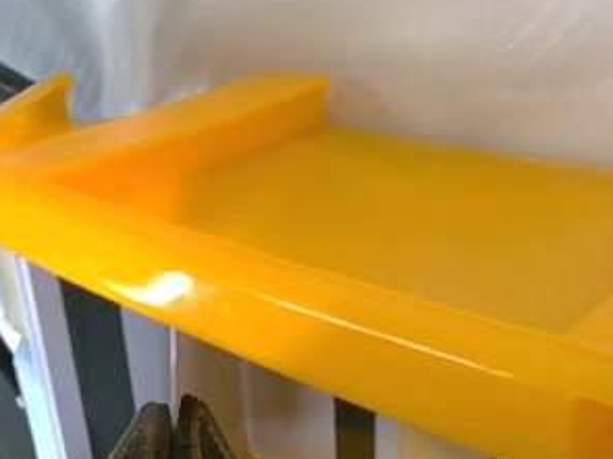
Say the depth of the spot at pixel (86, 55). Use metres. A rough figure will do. 0.21 meters
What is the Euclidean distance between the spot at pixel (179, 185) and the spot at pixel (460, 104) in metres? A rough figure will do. 0.05 meters
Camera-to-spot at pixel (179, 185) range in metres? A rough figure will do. 0.13 meters
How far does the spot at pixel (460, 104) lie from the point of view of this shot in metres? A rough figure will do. 0.15 meters
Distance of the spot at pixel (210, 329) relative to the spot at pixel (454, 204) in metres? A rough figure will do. 0.05 meters
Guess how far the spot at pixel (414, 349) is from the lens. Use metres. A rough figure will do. 0.08 meters
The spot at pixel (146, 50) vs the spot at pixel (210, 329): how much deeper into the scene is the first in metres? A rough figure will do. 0.10 meters
